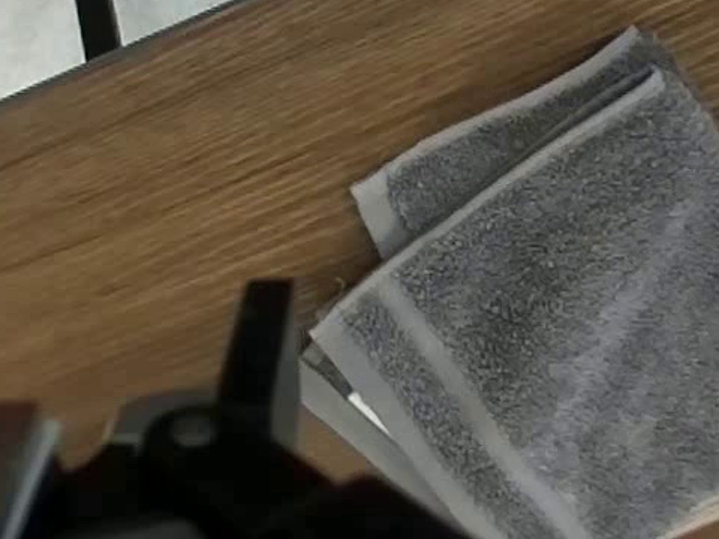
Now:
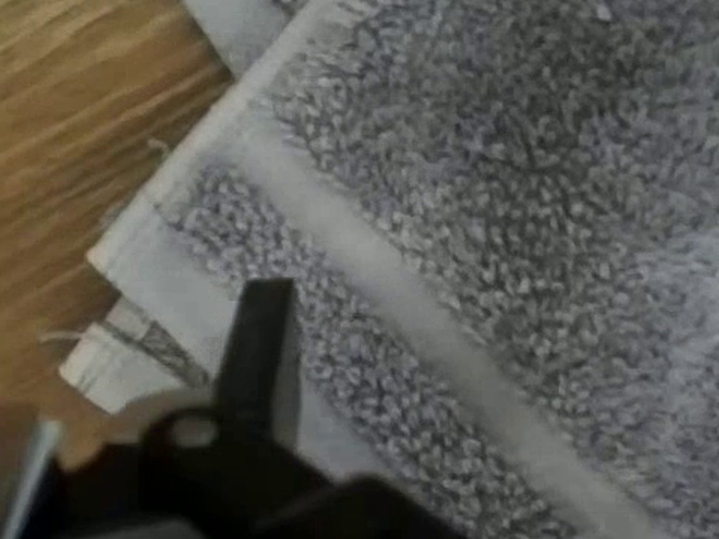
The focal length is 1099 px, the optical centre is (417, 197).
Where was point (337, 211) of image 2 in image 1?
[417, 324]
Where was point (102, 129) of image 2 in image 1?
[313, 270]
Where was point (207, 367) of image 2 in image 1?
[342, 383]
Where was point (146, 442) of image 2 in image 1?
on the gripper
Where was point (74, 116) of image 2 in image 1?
[302, 263]
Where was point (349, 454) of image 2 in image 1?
[402, 431]
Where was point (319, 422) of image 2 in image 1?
[391, 416]
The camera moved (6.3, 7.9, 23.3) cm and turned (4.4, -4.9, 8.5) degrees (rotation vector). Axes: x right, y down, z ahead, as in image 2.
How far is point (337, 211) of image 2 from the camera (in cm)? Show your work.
In image 1: (417, 324)
Lens distortion: small
Without the rotation = (417, 324) rotated by (-4.4, 4.9, -8.5) degrees = (537, 403)
Disparity in x = 537 - 337 = 200 px
Pixels from centre = 537 - 417 = 120 px
Depth = (focal length * move right - pixels from centre * move ahead) / disparity = (1099 * 6.3 - 120 * 23.3) / 200 = (6923.7 - 2796) / 200 = 4127.7 / 200 = 20.6 cm
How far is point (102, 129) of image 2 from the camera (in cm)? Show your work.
In image 1: (313, 270)
Lens distortion: small
Without the rotation = (313, 270) rotated by (-4.4, 4.9, -8.5) degrees = (425, 362)
Disparity in x = 425 - 102 = 323 px
Pixels from centre = 425 - 417 = 8 px
Depth = (focal length * move right - pixels from centre * move ahead) / disparity = (1099 * 6.3 - 8 * 23.3) / 323 = (6923.7 - 186.4) / 323 = 6737.3 / 323 = 20.9 cm
